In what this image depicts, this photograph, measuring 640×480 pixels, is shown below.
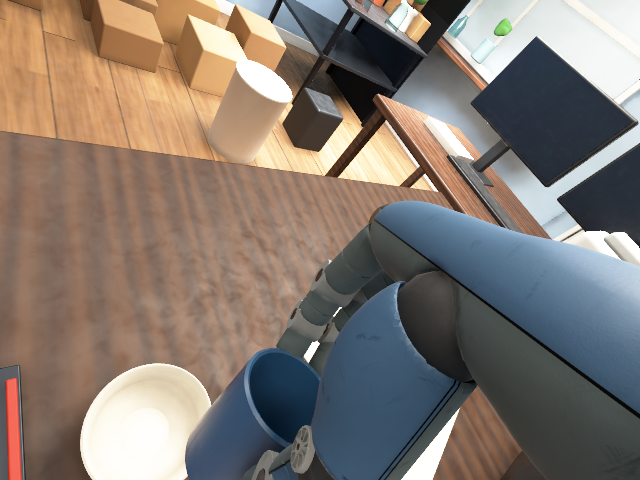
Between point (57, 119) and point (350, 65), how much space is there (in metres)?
2.129

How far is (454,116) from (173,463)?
3688mm

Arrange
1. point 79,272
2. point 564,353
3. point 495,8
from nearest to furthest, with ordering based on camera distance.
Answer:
point 564,353
point 79,272
point 495,8

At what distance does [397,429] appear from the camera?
112mm

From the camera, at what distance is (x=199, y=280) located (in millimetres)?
558

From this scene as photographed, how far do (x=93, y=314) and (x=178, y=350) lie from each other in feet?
0.386

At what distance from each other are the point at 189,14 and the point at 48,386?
2581 mm

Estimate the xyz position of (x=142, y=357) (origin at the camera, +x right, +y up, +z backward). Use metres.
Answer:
(-0.233, -0.154, -0.445)

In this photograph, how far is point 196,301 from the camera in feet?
1.750

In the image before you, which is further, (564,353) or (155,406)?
(155,406)

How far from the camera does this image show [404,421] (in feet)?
0.363

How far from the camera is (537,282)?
8.4 centimetres

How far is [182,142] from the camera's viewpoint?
6.044 ft

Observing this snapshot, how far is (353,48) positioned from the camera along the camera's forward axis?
320.8cm

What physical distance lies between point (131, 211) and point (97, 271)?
126mm

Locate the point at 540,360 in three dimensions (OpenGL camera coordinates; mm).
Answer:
(48, -26, -74)

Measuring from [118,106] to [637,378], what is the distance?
211.6 cm

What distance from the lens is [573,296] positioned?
0.250 ft

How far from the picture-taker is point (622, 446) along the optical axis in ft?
0.200

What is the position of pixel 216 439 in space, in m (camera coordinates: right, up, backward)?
(-0.066, -0.127, -0.216)

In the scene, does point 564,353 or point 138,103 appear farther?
point 138,103

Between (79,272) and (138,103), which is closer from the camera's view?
(79,272)

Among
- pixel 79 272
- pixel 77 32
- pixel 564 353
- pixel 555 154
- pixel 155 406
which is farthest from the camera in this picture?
pixel 77 32
